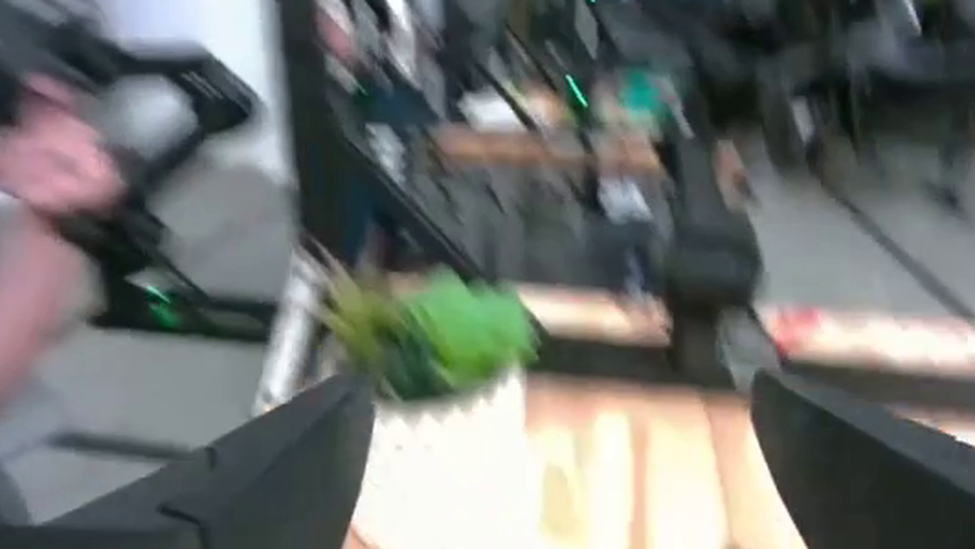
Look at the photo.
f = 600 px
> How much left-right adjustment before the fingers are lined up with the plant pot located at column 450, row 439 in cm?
Left 5.4cm
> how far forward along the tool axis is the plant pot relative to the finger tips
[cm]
20.2cm
